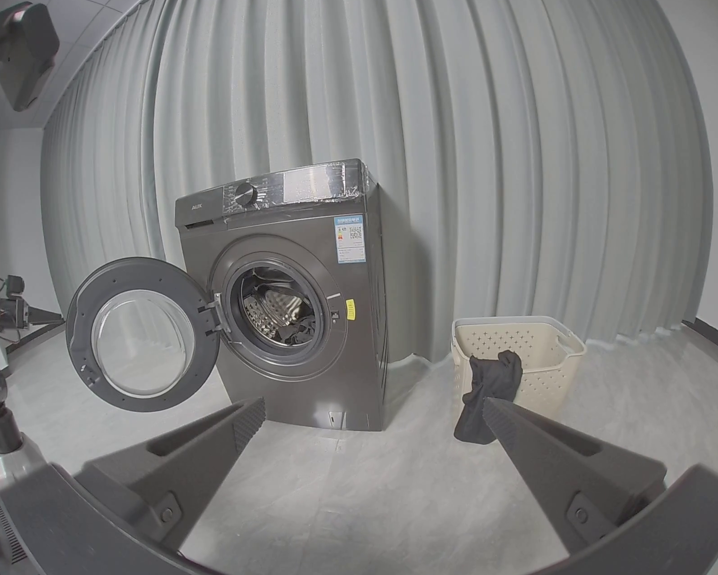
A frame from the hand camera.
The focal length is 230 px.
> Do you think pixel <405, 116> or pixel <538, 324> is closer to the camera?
Pixel <538, 324>.
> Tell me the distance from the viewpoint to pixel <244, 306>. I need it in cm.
74.5 cm.
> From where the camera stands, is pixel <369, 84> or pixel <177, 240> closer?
Pixel <369, 84>.
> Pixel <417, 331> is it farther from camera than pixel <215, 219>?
Yes.
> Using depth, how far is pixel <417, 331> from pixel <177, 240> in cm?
139.9 cm.
